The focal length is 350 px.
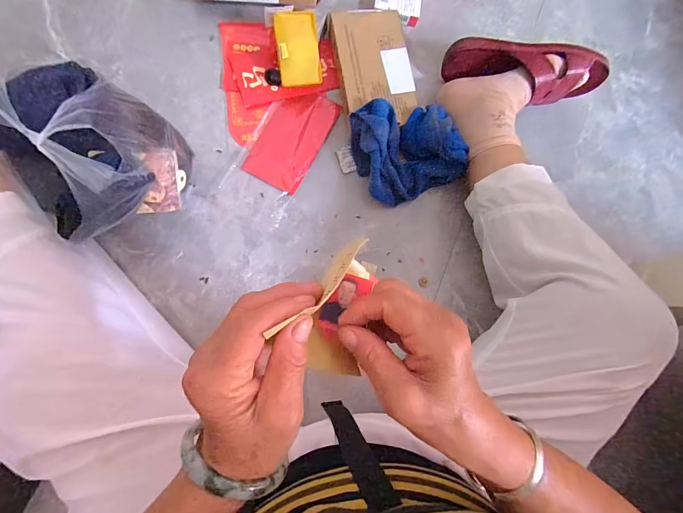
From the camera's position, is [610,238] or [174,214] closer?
[174,214]

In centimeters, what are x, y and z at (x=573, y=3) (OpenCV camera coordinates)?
(40.5, -44.1, 61.0)

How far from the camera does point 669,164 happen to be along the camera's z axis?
60.4 centimetres

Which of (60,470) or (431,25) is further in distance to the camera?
(431,25)

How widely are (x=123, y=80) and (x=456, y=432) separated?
62.1 centimetres

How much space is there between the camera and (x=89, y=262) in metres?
0.432

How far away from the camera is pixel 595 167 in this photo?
1.965 ft

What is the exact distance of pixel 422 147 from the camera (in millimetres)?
512

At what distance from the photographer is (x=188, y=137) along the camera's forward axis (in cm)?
52.1

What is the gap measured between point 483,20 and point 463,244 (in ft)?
1.285

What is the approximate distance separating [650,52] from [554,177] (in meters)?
0.288

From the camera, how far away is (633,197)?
599 mm

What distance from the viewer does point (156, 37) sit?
53.9 cm

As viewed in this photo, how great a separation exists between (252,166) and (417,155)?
0.813ft

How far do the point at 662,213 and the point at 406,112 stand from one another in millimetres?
486

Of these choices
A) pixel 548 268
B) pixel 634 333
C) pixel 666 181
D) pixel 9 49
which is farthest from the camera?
pixel 666 181

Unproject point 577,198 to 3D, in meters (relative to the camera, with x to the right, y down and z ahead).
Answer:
(0.401, -0.098, 0.593)

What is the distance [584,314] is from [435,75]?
17.20 inches

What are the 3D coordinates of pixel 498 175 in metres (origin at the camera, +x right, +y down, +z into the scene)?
(0.210, -0.108, 0.468)

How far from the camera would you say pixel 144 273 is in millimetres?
499

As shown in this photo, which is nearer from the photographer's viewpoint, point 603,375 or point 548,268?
point 603,375

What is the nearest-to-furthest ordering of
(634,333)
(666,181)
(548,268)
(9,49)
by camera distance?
(634,333) → (548,268) → (9,49) → (666,181)

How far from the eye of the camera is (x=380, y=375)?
0.213 meters
